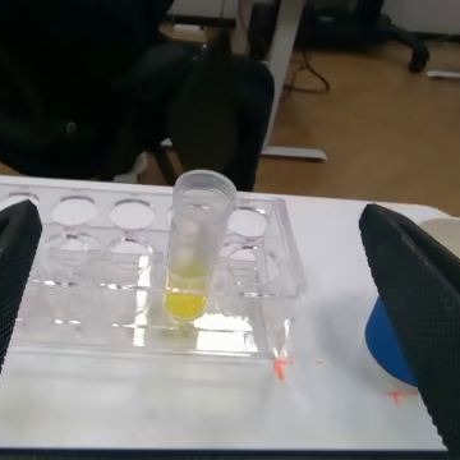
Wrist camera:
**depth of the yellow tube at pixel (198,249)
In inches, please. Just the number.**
8.4

